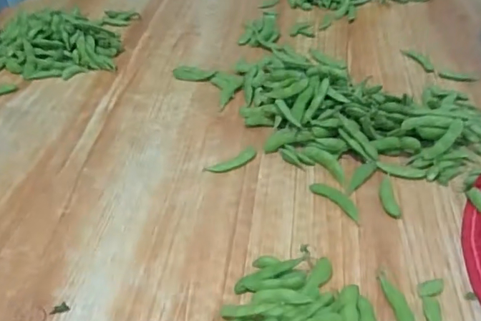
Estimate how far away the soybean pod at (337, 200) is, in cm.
42.8
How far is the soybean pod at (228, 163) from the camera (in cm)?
46.9
